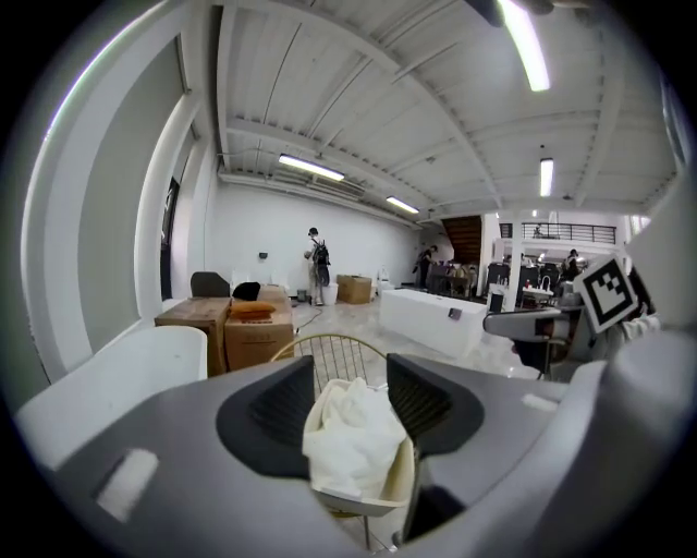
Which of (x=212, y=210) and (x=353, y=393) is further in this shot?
(x=212, y=210)

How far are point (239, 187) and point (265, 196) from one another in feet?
1.908

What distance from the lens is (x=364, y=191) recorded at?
3566 mm

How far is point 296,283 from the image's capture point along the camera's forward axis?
365.2cm

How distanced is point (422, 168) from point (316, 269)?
279.4 cm

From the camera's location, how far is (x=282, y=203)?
328.1cm

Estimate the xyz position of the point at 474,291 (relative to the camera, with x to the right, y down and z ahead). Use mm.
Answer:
(3443, 436, 3968)

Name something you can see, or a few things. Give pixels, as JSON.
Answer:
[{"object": "towels", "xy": [352, 437]}]

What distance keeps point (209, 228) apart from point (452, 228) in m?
6.375

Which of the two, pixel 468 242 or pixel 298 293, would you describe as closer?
pixel 298 293

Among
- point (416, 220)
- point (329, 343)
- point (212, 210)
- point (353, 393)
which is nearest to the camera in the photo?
point (353, 393)

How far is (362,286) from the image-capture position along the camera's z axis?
3.761 m

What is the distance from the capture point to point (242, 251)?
2.951 meters

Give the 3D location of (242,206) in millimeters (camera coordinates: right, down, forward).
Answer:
(-2237, -1425, 2837)

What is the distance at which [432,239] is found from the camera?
221.84 inches

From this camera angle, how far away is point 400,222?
5.182 meters

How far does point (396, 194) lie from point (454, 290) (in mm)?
2964

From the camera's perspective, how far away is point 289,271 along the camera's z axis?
353.4 centimetres
